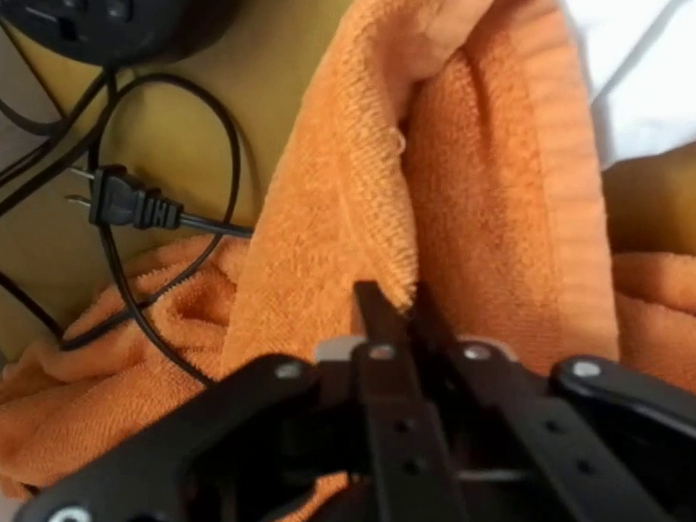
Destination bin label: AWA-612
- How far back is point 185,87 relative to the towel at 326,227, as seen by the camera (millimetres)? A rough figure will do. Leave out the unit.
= 63
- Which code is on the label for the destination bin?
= AWA-612
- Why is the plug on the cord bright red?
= The plug isn't red; it's black, with metal prongs.
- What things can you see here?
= There is an orange towel, black cords with a plug, a dark rounded object in the corner, something white at the upper right, and a black gripper.
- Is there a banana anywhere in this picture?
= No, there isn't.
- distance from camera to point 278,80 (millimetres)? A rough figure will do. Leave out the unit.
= 234
